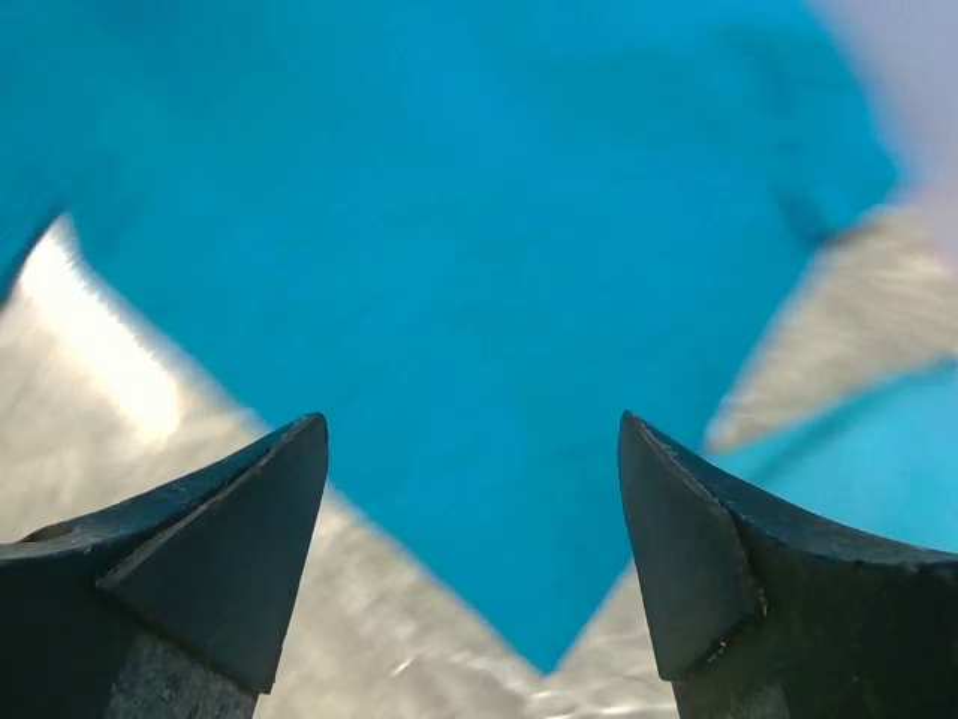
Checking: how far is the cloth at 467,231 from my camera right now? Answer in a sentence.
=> Along the camera's viewing axis, the cloth at 467,231 is 33.7 cm out.
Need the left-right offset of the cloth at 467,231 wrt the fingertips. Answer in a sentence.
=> The side offset from the fingertips to the cloth at 467,231 works out to 0.9 cm to the left.
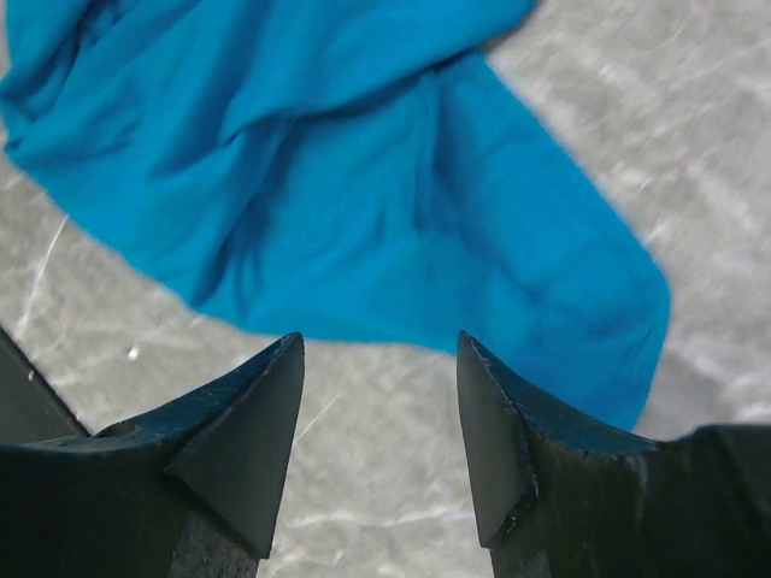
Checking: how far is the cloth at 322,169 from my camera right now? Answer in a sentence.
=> Along the camera's viewing axis, the cloth is 25.1 cm out.
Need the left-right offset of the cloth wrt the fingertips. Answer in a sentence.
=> The side offset from the fingertips to the cloth works out to 3.4 cm to the left.
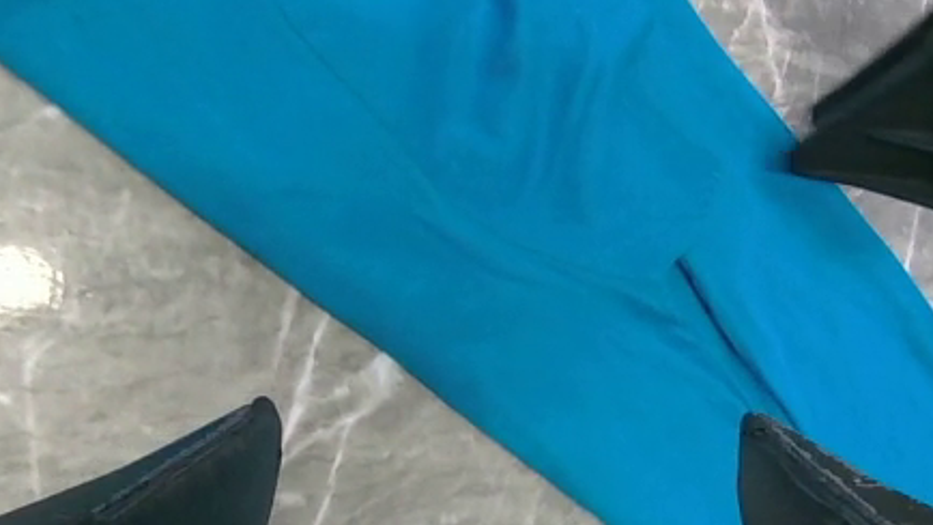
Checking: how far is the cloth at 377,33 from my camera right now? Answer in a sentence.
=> Along the camera's viewing axis, the cloth at 377,33 is 30.7 cm out.
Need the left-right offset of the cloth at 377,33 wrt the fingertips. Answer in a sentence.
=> The side offset from the fingertips to the cloth at 377,33 works out to 5.6 cm to the left.
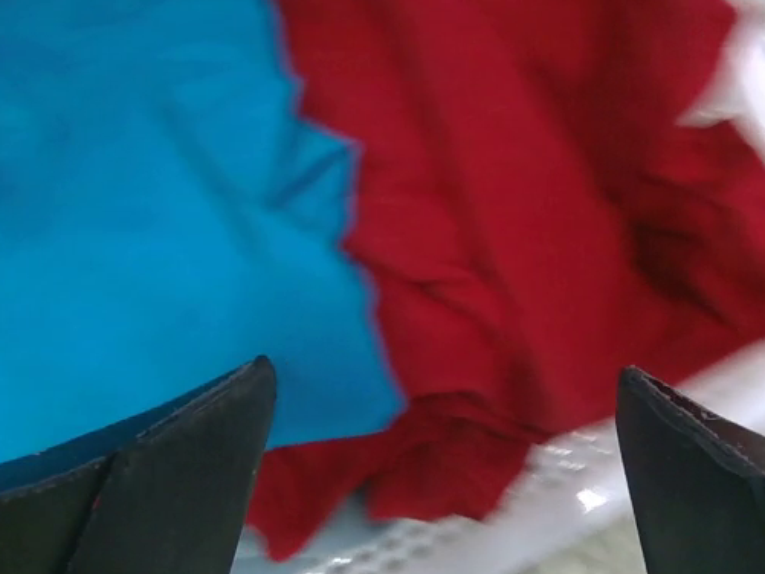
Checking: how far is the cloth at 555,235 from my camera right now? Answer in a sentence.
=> Along the camera's viewing axis, the cloth at 555,235 is 22.9 cm out.
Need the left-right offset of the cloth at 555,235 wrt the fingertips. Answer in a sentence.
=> The side offset from the fingertips to the cloth at 555,235 works out to 3.9 cm to the right.
